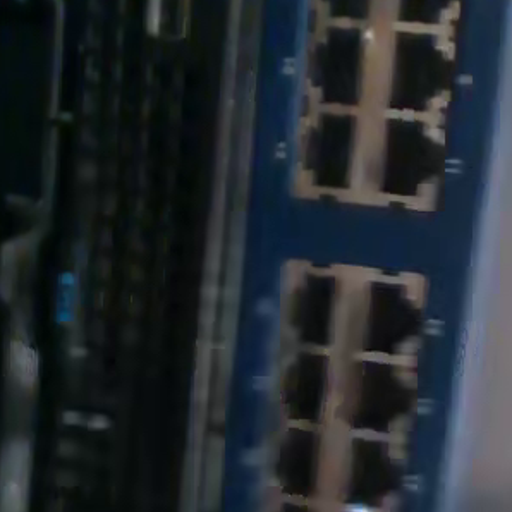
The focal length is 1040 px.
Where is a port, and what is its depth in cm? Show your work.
Pixel: (414, 155)
Edge pixels: (411, 195), (416, 122)
Size in pixels = √((416 − 411)² + (195 − 122)²) = 73 px
Actual size ≈ 1.2 cm
Distance from the camera = focal length × actual size ÷ size in pixels = 1040 × 1.2 ÷ 73 = 17.1 cm
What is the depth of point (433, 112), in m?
0.178
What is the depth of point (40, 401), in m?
0.189
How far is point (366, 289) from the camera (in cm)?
18.5
